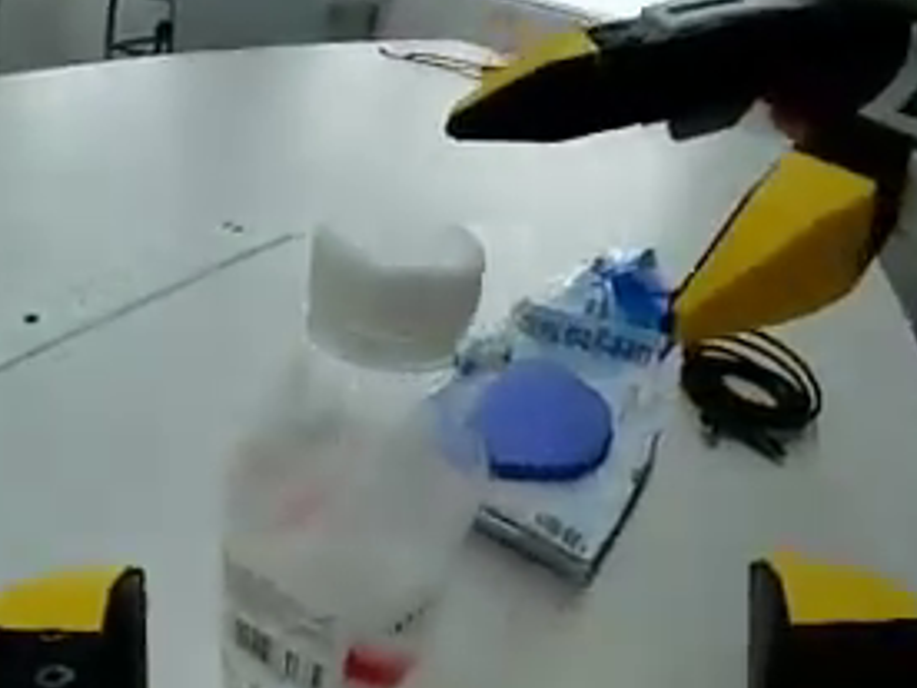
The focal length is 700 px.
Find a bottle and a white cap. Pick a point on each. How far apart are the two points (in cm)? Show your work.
Bottle: pixel (357, 473), depth ~ 12.7 cm
White cap: pixel (397, 287), depth ~ 11.7 cm
Difference in the image plane ~ 3.7 cm
Depth difference = 12.7 - 11.7 = 1.0 cm
Total distance = sqrt(difference in the image plane**2 + depth difference**2) = sqrt(3.7**2 + 1.0**2) = 3.8 cm
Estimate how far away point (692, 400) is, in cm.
43.3
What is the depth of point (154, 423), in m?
0.308
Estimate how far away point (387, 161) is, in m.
0.769
